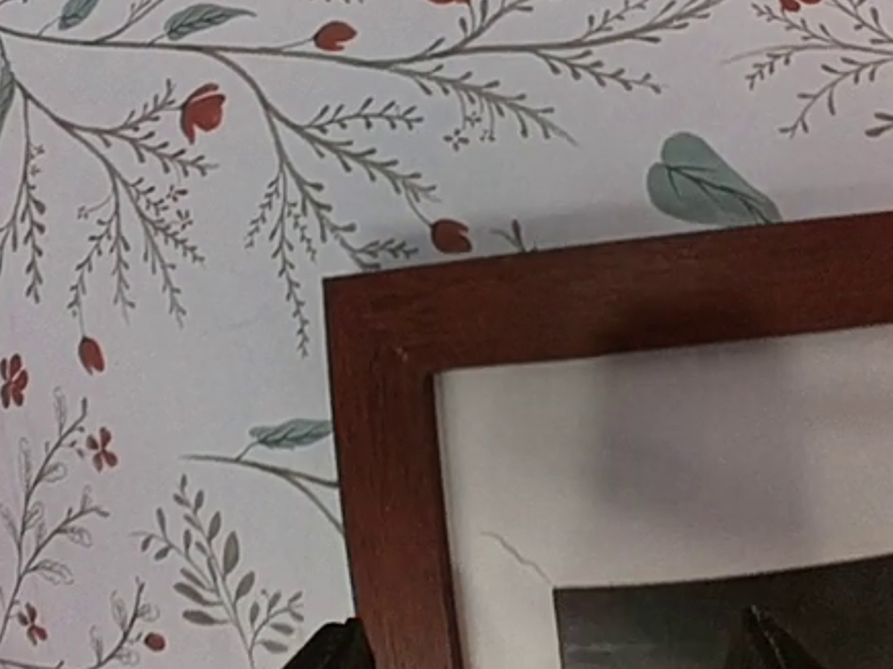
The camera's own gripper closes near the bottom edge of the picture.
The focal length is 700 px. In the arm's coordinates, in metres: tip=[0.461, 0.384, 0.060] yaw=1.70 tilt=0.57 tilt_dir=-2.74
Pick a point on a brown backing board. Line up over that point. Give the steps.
Brown backing board: at (818, 276)
Where the gripper would land: (583, 567)
Error right in the image ≈ 0.047 m
Error up in the image ≈ 0.058 m
Image right, in the arm's axes = (cos(yaw), sin(yaw)) = (cos(1.70), sin(1.70)) = (-0.129, 0.992)
Image up, in the arm's axes = (-sin(yaw), cos(yaw)) = (-0.992, -0.129)
Move = error right × image right + error up × image up = 0.047 × (-0.129, 0.992) + 0.058 × (-0.992, -0.129) = (-0.064, 0.039) m
Target = tip + move = (0.461, 0.384) + (-0.064, 0.039) = (0.397, 0.423) m
Length of the move = √((-0.064)² + 0.039²) = 0.075 m
Already lined up (within 0.02 m)? 0.075 ≥ 0.02, so no
